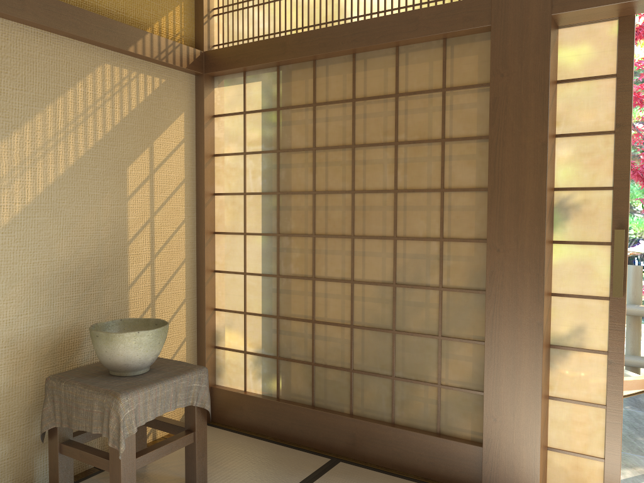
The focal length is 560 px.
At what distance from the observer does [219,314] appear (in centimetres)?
363

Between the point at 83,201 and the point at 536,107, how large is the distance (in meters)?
2.26

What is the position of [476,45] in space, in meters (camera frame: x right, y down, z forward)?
(0.75, -0.95, 2.69)

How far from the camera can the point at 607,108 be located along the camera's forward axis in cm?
251

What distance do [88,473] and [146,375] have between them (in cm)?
77

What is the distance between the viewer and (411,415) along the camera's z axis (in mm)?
2951

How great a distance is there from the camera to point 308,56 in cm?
309

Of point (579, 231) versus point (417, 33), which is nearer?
point (579, 231)

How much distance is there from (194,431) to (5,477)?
34.2 inches

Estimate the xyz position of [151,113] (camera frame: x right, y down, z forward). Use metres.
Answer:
(-0.99, -0.74, 3.25)

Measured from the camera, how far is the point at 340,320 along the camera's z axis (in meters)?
3.15

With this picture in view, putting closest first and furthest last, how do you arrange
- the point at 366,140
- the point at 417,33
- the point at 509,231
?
1. the point at 509,231
2. the point at 417,33
3. the point at 366,140

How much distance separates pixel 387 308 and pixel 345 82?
1258mm

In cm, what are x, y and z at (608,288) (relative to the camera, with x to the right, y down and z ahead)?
(130, 22, 254)

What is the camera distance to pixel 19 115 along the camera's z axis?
258 centimetres

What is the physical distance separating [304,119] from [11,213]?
1590mm

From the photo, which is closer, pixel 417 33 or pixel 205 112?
pixel 417 33

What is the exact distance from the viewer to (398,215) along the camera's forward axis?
9.66 feet

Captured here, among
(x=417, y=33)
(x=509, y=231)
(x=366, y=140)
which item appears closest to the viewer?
(x=509, y=231)

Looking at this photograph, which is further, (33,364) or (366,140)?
(366,140)

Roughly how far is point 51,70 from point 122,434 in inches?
68.9

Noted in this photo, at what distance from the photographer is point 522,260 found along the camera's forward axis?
253cm

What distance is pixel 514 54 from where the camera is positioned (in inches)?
98.9
